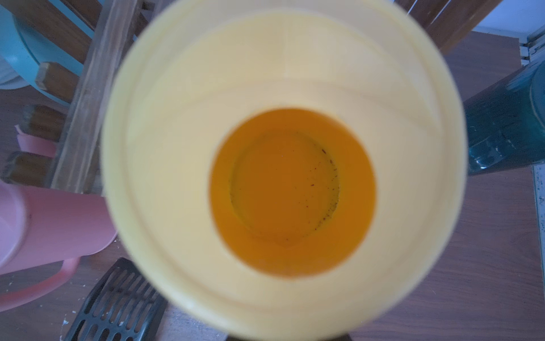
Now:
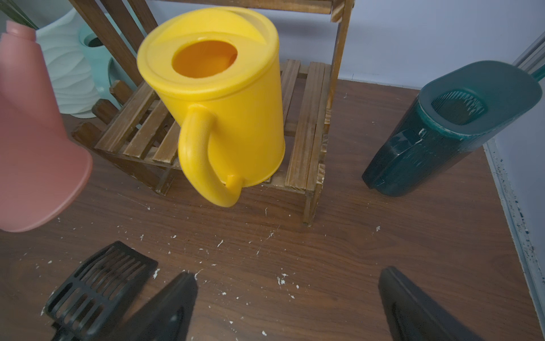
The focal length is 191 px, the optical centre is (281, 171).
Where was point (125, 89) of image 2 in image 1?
[62, 75]
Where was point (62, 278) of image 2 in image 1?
[68, 305]
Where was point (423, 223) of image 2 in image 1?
hidden
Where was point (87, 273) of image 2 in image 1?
[98, 307]
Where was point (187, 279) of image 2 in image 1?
on the gripper
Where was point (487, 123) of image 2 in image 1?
out of view
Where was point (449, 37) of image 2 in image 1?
out of view
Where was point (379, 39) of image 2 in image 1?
out of view
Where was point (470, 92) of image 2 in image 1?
out of view
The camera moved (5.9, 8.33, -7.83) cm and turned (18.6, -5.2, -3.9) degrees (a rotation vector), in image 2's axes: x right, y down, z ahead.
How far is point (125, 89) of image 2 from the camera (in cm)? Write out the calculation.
In image 1: (62, 75)
Lens distortion: small, but non-square pixels can throw off triangulation
Depth by eye ≈ 27.8 cm
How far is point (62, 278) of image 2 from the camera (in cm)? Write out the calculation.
In image 1: (68, 305)
Lens distortion: small, but non-square pixels can throw off triangulation
Depth by eye ≈ 32.1 cm
